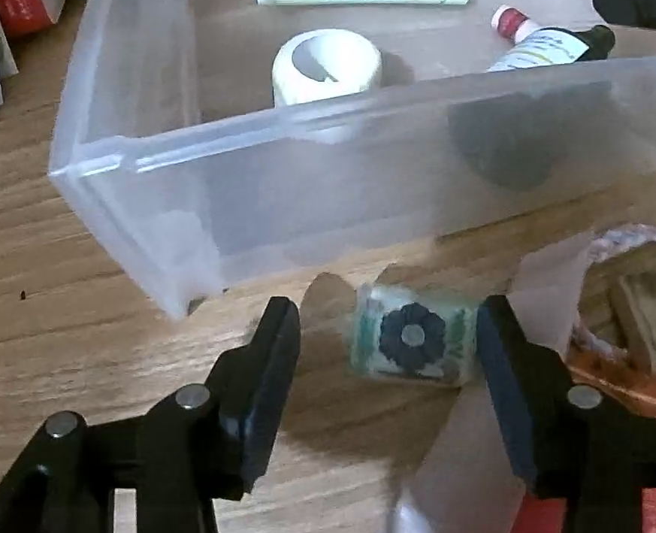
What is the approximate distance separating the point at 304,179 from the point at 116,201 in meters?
0.039

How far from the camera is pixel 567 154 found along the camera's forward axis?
0.396ft

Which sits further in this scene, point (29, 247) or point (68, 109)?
point (29, 247)

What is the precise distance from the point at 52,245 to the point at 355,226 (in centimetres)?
11.3

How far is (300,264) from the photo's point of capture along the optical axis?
14.2 cm

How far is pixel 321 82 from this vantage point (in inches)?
6.06

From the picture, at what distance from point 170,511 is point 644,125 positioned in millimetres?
158

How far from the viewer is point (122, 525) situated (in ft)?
0.371

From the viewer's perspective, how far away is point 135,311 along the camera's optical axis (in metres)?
0.142

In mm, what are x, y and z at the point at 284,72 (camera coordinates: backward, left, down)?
(-143, 16, -63)

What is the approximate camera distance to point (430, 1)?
0.655ft

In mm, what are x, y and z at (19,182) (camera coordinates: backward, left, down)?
(-162, 132, -29)

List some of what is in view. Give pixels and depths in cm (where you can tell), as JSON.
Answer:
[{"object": "clear plastic bin", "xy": [315, 158]}, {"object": "small floral packet", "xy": [415, 338], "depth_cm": 12.2}, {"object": "white tape roll", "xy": [327, 68], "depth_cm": 15.4}, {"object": "red cap", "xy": [509, 23], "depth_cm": 18.6}]

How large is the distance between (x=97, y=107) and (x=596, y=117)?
0.401 ft

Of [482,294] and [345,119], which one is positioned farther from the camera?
[482,294]

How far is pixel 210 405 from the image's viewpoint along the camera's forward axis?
0.078m

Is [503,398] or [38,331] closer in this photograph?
[503,398]

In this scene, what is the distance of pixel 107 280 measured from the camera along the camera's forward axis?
146 millimetres
